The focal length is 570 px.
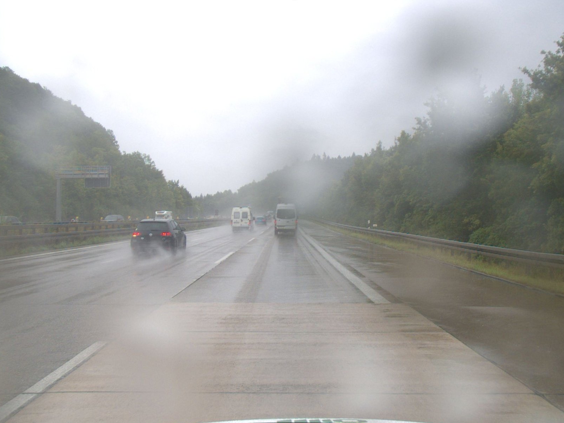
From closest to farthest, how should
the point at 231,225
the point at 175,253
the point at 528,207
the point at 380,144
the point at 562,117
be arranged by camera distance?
1. the point at 562,117
2. the point at 175,253
3. the point at 528,207
4. the point at 231,225
5. the point at 380,144

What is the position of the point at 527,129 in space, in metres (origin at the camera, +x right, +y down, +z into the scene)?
(10.59, -3.39, 24.38)

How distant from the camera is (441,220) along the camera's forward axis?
35976mm

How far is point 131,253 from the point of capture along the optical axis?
2096 cm

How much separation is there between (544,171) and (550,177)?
0.71 m

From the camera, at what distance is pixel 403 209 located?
165 ft

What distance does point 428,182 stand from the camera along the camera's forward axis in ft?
138

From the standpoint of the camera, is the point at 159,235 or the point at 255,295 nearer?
the point at 255,295

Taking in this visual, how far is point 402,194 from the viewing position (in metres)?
49.0

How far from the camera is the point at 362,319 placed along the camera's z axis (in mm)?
8512

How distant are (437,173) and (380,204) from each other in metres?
21.2

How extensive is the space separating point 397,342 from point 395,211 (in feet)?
143

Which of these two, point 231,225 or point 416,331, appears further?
point 231,225

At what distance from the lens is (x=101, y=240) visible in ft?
108

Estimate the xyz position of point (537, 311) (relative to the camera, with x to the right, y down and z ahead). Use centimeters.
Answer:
(420, 156, 930)

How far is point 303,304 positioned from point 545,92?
10911mm

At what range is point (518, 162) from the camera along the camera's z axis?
82.3ft

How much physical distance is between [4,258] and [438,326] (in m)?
18.7

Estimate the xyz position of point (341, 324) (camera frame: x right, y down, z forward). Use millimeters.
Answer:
(829, 1509, 7957)

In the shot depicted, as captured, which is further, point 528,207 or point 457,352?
point 528,207

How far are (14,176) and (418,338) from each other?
82085 millimetres

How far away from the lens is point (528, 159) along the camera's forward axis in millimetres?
23333

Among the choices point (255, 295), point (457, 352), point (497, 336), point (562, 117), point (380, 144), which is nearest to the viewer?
point (457, 352)
